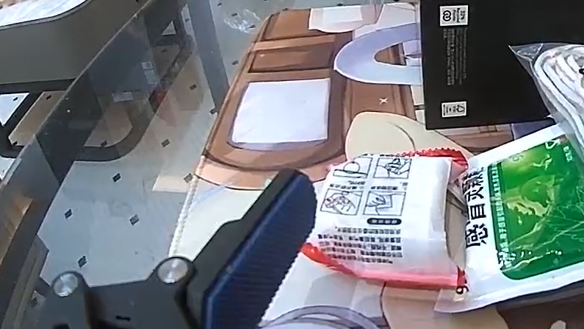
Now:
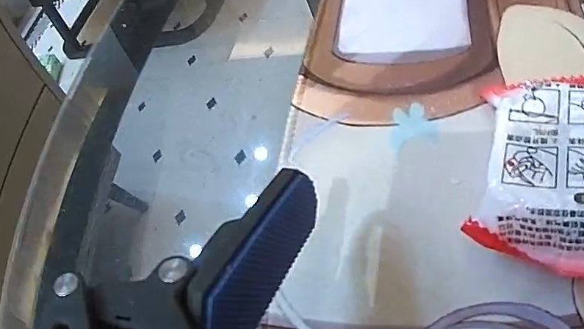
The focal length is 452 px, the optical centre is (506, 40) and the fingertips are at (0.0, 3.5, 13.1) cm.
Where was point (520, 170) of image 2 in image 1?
[334, 204]
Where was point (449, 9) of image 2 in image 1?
[315, 115]
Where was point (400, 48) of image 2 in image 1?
[275, 140]
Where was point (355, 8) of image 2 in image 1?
[246, 113]
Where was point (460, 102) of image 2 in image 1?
[312, 175]
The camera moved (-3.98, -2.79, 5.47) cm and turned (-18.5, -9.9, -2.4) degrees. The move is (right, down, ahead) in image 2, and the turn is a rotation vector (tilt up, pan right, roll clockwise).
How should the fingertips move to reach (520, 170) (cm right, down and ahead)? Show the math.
In image 1: (334, 204)
Lens distortion: too large to triangulate
Depth ≈ 11.4 cm
Right of the camera = (x - centre x) × depth / focal length = (520 - 506) × 11.4 / 452 = 0.4 cm
Down from the camera = (y - centre y) × depth / focal length = (170 - 40) × 11.4 / 452 = 3.3 cm
From the fingertips = (right, down, depth) - fingertips = (0.4, 3.3, 11.4) - (0.0, 3.5, 13.1) = (0.4, -0.2, -1.7) cm
Would closing now pinch that exact spot? yes
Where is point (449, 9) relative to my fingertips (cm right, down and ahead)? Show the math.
In image 1: (315, 115)
Lens distortion: too large to triangulate
Depth ≈ 19.4 cm
Right of the camera = (x - centre x) × depth / focal length = (449 - 506) × 19.4 / 452 = -2.4 cm
Down from the camera = (y - centre y) × depth / focal length = (9 - 40) × 19.4 / 452 = -1.3 cm
From the fingertips = (right, down, depth) - fingertips = (-2.4, -1.3, 19.4) - (0.0, 3.5, 13.1) = (-2.4, -4.8, 6.3) cm
Would closing now pinch that exact spot? no
